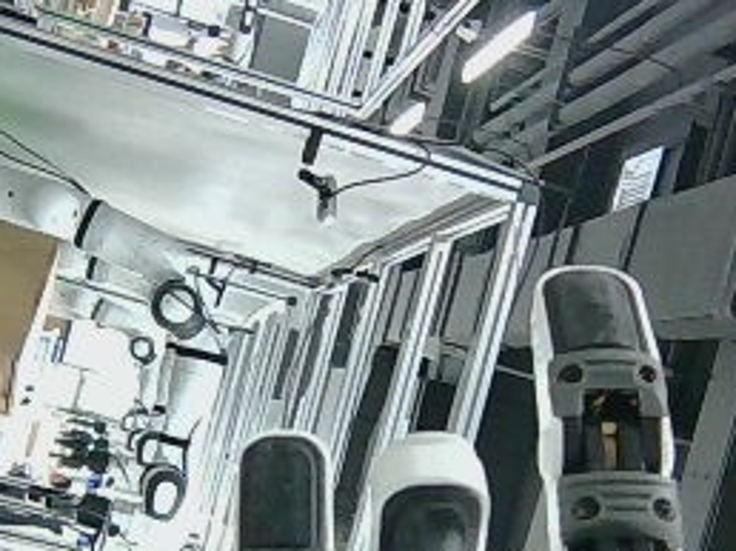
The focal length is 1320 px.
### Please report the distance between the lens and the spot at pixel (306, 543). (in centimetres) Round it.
22 centimetres

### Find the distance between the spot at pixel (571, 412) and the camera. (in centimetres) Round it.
22 centimetres

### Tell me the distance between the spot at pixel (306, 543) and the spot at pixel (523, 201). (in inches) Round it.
83 inches

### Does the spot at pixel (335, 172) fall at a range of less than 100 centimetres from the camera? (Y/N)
N

